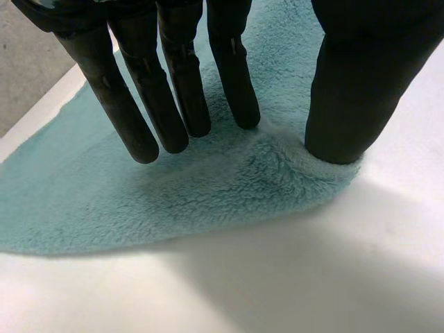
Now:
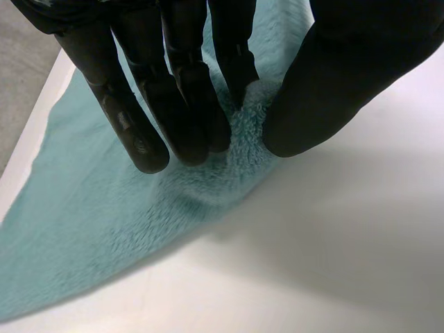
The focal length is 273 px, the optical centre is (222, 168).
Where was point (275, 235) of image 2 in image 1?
[221, 309]
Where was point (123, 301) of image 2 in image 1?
[71, 287]
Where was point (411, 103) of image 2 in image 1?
[414, 247]
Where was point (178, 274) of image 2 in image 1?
[125, 292]
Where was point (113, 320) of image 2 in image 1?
[56, 299]
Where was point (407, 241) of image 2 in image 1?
out of view
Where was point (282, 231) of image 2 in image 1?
[229, 309]
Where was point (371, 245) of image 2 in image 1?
out of view
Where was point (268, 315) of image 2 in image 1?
out of view
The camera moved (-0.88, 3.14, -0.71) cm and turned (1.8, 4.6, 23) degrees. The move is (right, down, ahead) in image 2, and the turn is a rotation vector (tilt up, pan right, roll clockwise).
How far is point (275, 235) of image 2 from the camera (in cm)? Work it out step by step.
In image 1: (221, 309)
Lens distortion: small
Corrected for the turn = (221, 309) rotated by (-1.8, -4.6, -23) degrees = (257, 312)
Shift in y = 312 - 235 = 77 px
Pixels from centre = 312 - 168 = 144 px
Depth = (focal length * move down - pixels from centre * move ahead) / shift = (273 * 3.14 - 144 * (-0.71)) / 77 = (857.22 - (-102.24)) / 77 = 959.46 / 77 = 12.5 cm
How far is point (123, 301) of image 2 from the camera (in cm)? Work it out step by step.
In image 1: (71, 287)
Lens distortion: small
Corrected for the turn = (71, 287) rotated by (-1.8, -4.6, -23) degrees = (104, 360)
Shift in y = 360 - 301 = 59 px
Pixels from centre = 360 - 168 = 192 px
Depth = (focal length * move down - pixels from centre * move ahead) / shift = (273 * 3.14 - 192 * (-0.71)) / 59 = (857.22 - (-136.32)) / 59 = 993.54 / 59 = 16.8 cm
